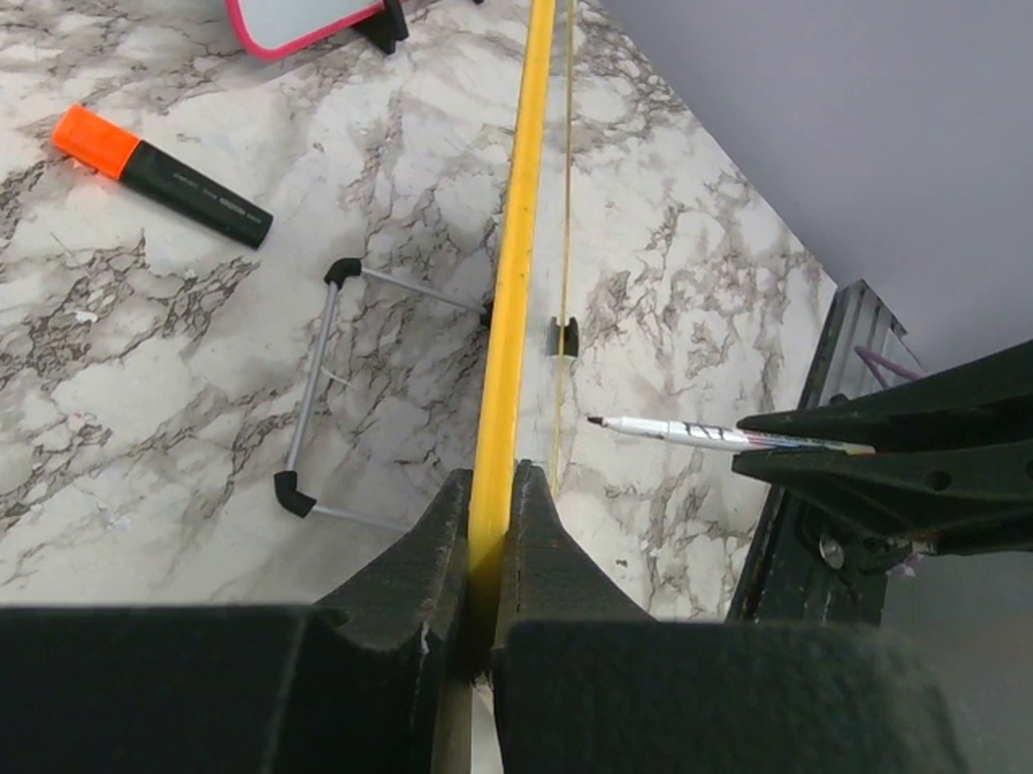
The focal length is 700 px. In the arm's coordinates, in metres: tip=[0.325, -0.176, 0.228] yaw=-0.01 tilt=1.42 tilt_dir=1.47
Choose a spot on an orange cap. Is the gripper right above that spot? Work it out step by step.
Orange cap: at (96, 141)
Spot straight below the gripper: (246, 644)
Offset right in the image ≈ -0.121 m
Offset up in the image ≈ 0.220 m
Image right, in the arm's axes = (cos(yaw), sin(yaw)) = (cos(-0.01), sin(-0.01)) = (1.000, -0.010)
Image up, in the arm's axes = (-sin(yaw), cos(yaw)) = (0.010, 1.000)
Move = offset right × image right + offset up × image up = -0.121 × (1.000, -0.010) + 0.220 × (0.010, 1.000) = (-0.119, 0.221) m
Goal = tip + move = (0.325, -0.176) + (-0.119, 0.221) = (0.206, 0.045) m
Length of the move = √((-0.119)² + 0.221²) = 0.251 m
Lined up (within 0.02 m)? 0.251 ≥ 0.02, so no
